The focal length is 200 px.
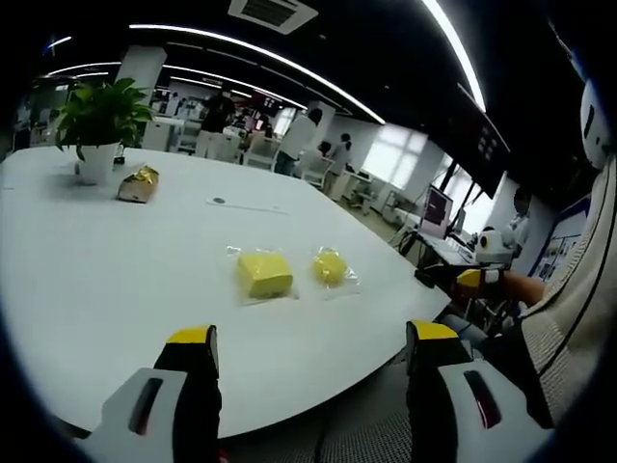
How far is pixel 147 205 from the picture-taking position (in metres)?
0.405

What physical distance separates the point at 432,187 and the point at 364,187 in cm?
430.9

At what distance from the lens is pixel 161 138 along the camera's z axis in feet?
7.055

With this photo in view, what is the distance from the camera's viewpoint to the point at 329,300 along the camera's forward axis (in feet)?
1.336

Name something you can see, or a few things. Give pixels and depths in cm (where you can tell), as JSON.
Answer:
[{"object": "white pot", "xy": [96, 166]}, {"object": "square yellow silicone block", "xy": [264, 274], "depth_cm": 33.8}, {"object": "small dark disc", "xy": [220, 202], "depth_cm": 60.1}, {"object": "big white round-cornered desk", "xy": [116, 280]}, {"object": "rounder yellow silicone block", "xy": [331, 267], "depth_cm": 45.6}, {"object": "crumpled gold foil packet", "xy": [139, 184]}]

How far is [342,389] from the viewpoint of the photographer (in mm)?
229

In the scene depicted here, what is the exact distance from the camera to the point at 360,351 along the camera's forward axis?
12.13 inches

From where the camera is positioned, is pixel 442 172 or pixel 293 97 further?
pixel 293 97

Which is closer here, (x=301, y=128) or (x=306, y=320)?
(x=306, y=320)

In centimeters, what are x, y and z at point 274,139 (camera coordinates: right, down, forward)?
(-56.2, -135.2, 274.4)

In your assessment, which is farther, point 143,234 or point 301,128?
point 301,128

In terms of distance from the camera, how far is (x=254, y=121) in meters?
3.156

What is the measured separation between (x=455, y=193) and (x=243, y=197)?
4.844 metres

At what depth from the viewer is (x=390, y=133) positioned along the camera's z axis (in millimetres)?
5058

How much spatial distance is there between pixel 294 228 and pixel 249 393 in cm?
52.2

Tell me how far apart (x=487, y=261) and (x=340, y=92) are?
5157 mm

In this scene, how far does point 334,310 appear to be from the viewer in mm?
386

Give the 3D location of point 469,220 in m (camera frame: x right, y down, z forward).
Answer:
(3.477, -0.251, 3.559)
